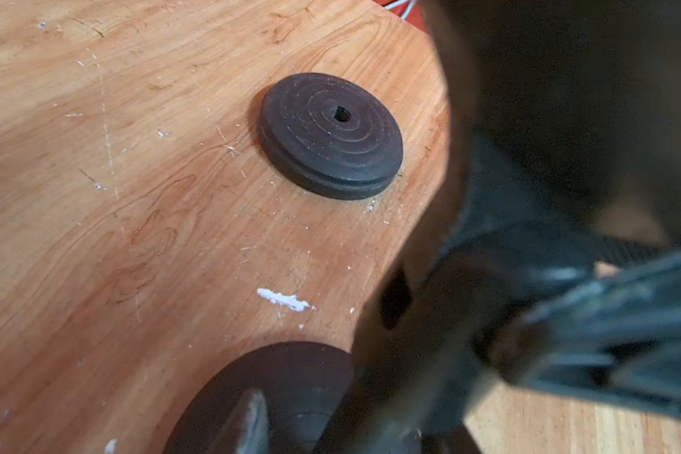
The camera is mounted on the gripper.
| axial distance tip to the smaller black disc at [328, 131] (centimeters) | 20.6 |
| sideways alignment to the smaller black disc at [328, 131] (centimeters; positive means right) | -0.9 |
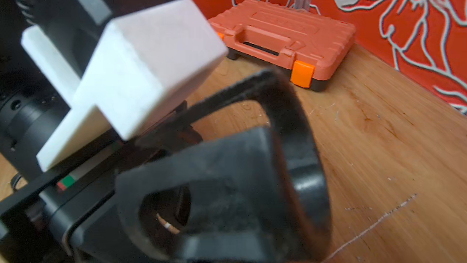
| axial distance tip to the orange tool case at [301, 40] (centimeters) | 39.5 |
| sideways alignment to the orange tool case at [301, 40] (centimeters; count right as positive) | 13.0 |
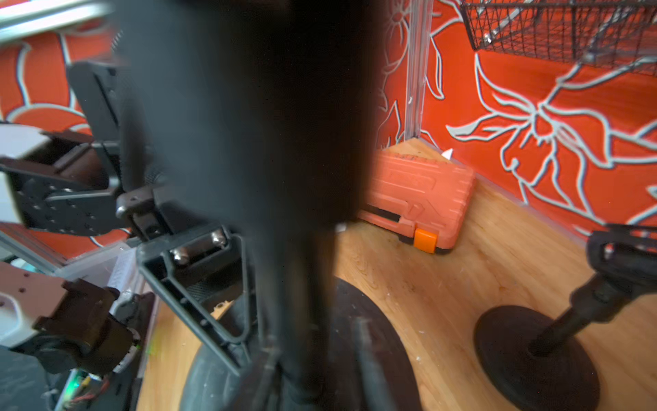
| axial distance tip to the orange tool case at [421, 190] (centimeters) | 34.5 |
| sideways alignment to the orange tool case at [421, 190] (centimeters; count right as positive) | 18.9 |
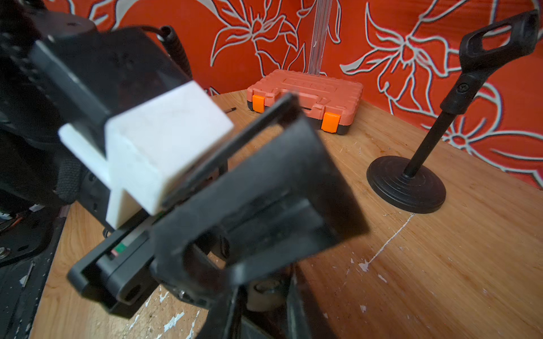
| axial distance tip to the orange tool case at [331, 97] (centimeters) | 41.3 |
| sideways alignment to the orange tool case at [331, 97] (centimeters; use signs: + is right) | 15.2 |
